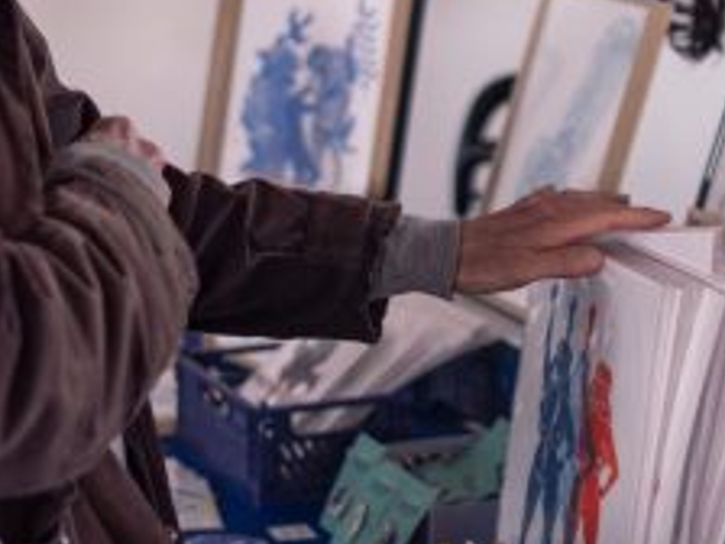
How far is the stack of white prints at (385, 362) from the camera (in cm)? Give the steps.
Edge pixels: (255, 407), (489, 317)
Real size: about 25.8 cm
Size in pixels = sqrt((489 - 255)^2 + (407 - 317)^2) = 251 px
Focal length: about 2200 px
Distance = focal length * real size / size in pixels = 2200 * 25.8 / 251 = 226.1 cm
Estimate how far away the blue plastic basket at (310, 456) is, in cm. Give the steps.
Edge pixels: (175, 422), (508, 413)
Real size: about 33.6 cm
Size in pixels = sqrt((508 - 175)^2 + (422 - 413)^2) = 333 px
Distance = focal length * real size / size in pixels = 2200 * 33.6 / 333 = 222.0 cm
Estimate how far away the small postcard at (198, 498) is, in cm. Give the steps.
Edge pixels: (174, 457), (190, 532)
Real size: about 7.5 cm
Size in pixels = sqrt((190 - 174)^2 + (532 - 457)^2) = 77 px
Distance = focal length * real size / size in pixels = 2200 * 7.5 / 77 = 214.3 cm
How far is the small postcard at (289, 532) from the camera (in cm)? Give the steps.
Edge pixels: (267, 534), (316, 531)
Real size: about 4.6 cm
Size in pixels = sqrt((316 - 267)^2 + (534 - 531)^2) = 49 px
Distance = focal length * real size / size in pixels = 2200 * 4.6 / 49 = 206.5 cm
